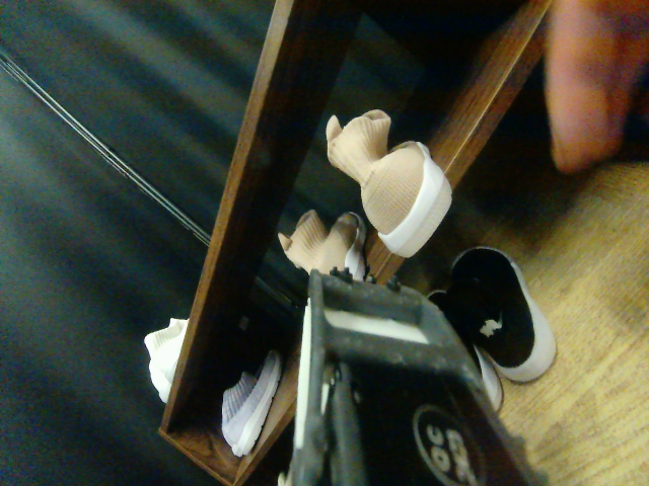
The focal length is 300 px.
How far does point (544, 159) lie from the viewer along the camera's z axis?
10.00 inches
